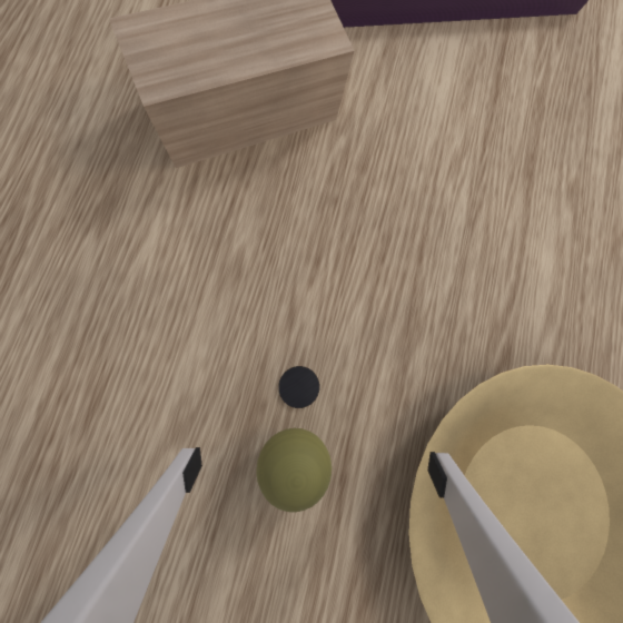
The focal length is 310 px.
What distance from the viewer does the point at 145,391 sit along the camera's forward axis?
18.1cm

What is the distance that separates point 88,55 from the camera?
20.6 centimetres

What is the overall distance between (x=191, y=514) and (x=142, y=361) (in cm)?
9.1

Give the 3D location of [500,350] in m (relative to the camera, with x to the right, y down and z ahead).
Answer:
(0.127, 0.027, 0.211)

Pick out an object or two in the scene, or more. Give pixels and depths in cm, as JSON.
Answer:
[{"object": "ball", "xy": [294, 470], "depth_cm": 14.8}, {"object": "block", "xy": [235, 70], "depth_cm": 16.1}, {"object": "coin", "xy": [298, 387], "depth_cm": 19.0}, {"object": "plate", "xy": [534, 487], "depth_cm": 19.6}]

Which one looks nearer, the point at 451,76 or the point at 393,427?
the point at 393,427

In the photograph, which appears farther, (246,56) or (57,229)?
(57,229)

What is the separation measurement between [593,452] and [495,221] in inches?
6.49

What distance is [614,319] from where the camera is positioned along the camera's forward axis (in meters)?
0.225

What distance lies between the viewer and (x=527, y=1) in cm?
24.2

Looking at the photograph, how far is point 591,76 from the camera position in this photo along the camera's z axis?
254 millimetres

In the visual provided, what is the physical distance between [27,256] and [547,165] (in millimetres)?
359

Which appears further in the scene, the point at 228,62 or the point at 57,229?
the point at 57,229

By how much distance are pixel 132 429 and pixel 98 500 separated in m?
0.039

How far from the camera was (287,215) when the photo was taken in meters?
0.207

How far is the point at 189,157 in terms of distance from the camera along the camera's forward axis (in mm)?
198

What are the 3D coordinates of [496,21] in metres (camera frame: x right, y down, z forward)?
(0.149, -0.233, 0.251)

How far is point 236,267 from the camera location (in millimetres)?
198
